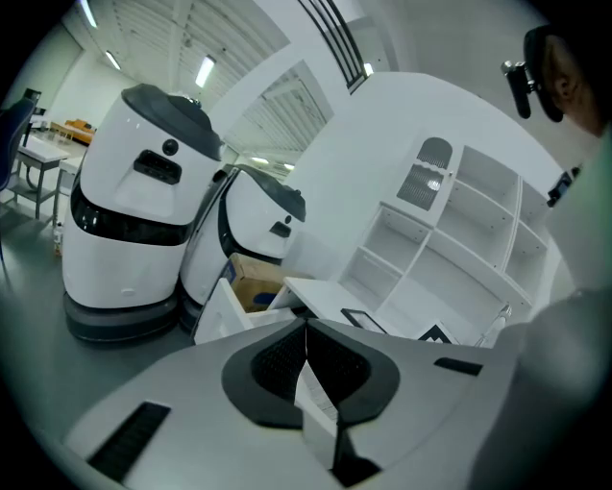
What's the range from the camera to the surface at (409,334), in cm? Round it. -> 64 cm
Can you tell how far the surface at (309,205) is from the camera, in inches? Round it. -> 49 in
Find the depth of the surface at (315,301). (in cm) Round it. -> 41 cm
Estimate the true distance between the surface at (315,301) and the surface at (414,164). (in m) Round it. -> 0.84 m
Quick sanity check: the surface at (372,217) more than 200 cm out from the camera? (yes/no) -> No
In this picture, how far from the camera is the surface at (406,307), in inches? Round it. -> 27 in
